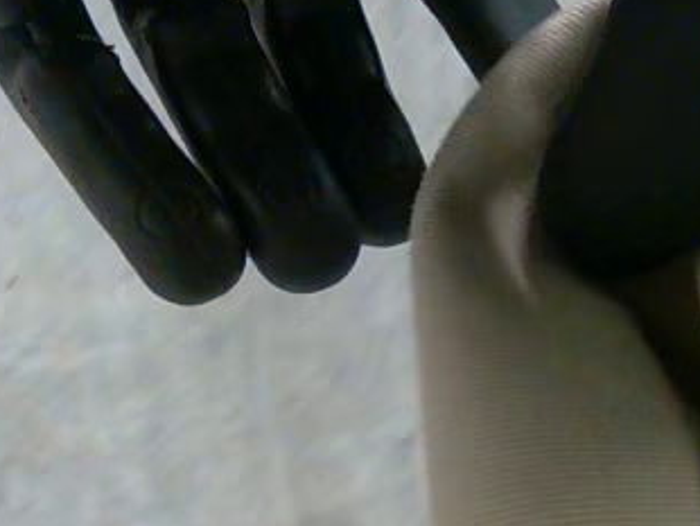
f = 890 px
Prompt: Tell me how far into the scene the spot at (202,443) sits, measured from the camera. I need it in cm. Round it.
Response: Relative to the camera, the spot at (202,443) sits at a depth of 58 centimetres.

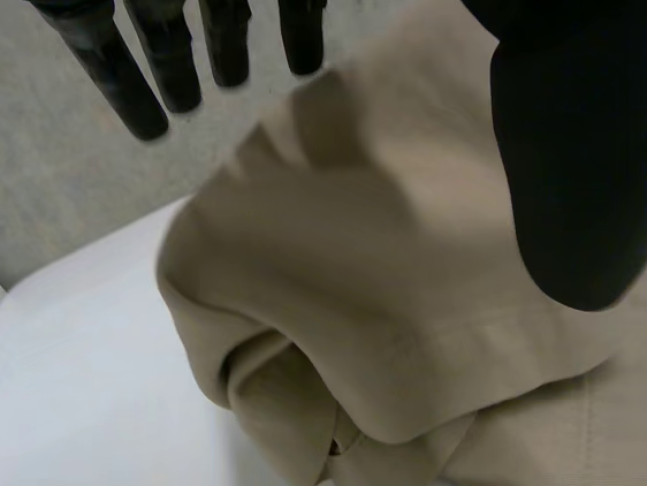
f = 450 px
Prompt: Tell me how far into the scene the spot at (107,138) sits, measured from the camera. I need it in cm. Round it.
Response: Relative to the camera, the spot at (107,138) sits at a depth of 62 centimetres.

